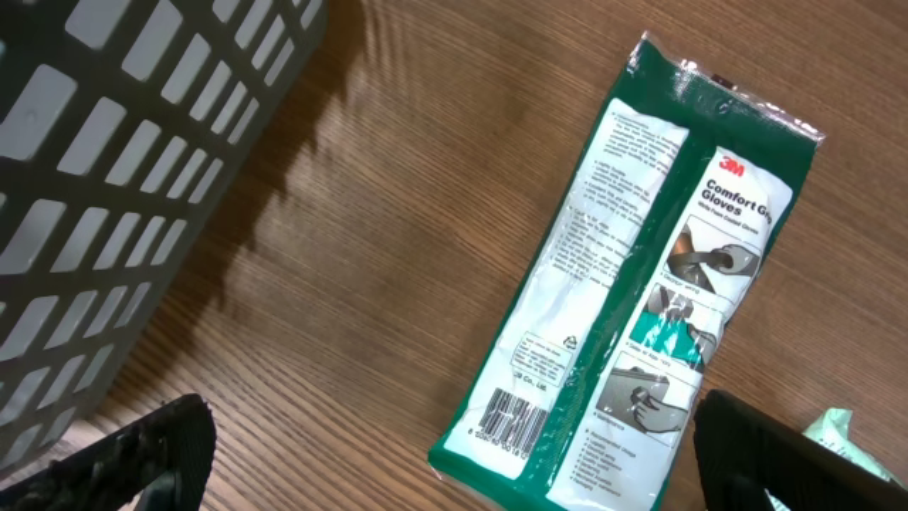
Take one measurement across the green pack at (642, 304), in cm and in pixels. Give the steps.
Real span ≈ 12.2 cm
Endpoints: (538, 252), (719, 343)
Apparent span = sqrt((719 - 538)^2 + (343 - 252)^2) = 203 px
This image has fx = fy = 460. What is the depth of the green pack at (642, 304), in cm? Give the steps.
Distance from the camera = focal length * real span / apparent span = 460 * 12.2 / 203 = 27.6 cm
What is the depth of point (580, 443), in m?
0.27
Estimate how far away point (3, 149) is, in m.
0.13
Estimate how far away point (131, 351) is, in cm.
28.0
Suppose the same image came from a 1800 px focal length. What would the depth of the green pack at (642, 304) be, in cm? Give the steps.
Distance from the camera = focal length * real span / apparent span = 1800 * 12.2 / 203 = 108.2 cm
